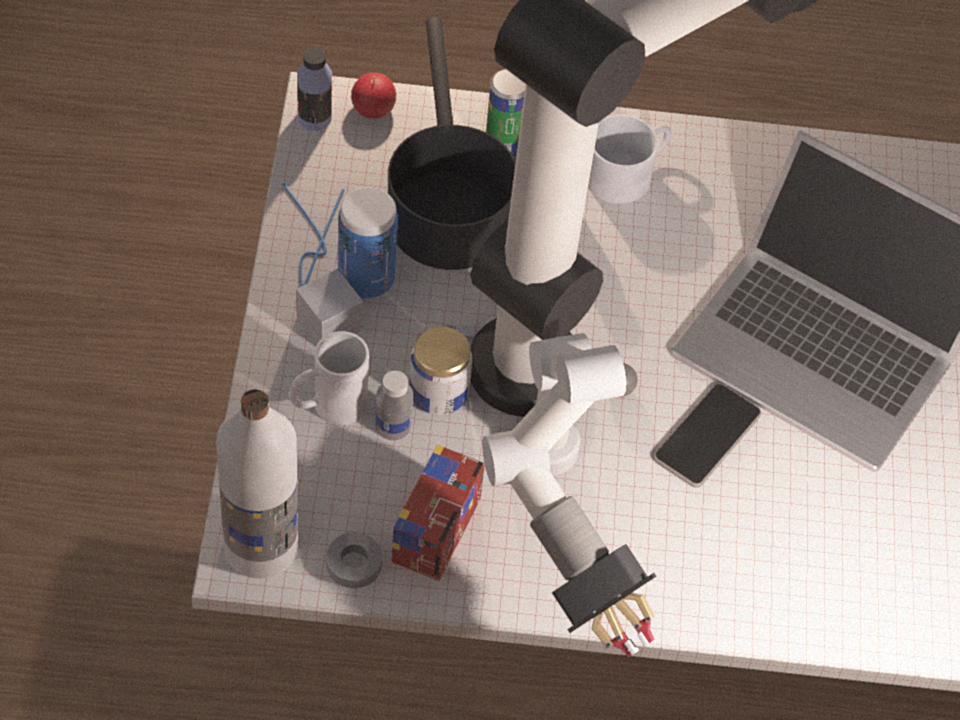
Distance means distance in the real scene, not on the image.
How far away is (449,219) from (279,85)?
1.089m

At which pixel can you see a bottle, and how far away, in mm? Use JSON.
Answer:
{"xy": [394, 406], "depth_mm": 2653}

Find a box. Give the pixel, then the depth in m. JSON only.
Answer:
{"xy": [437, 512], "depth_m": 2.559}

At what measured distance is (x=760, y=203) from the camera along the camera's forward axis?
9.715 feet

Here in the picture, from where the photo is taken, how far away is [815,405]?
9.067 feet

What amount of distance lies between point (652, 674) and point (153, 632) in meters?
0.745

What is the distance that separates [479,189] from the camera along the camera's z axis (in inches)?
115.77

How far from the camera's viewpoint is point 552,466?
267.2 centimetres

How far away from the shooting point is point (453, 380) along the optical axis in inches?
105.28

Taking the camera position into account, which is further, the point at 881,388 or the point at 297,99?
the point at 297,99

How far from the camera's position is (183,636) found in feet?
10.747

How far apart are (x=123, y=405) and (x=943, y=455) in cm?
137.2

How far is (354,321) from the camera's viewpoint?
2.775 m

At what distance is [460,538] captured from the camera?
2.633 meters

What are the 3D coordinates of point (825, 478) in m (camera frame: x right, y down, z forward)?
(0.426, 0.146, 2.717)

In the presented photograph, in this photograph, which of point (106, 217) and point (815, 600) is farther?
point (106, 217)

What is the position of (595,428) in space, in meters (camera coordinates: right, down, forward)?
(0.144, 0.085, 2.739)

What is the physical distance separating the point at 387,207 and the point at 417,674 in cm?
84.2

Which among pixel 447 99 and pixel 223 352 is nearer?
pixel 447 99
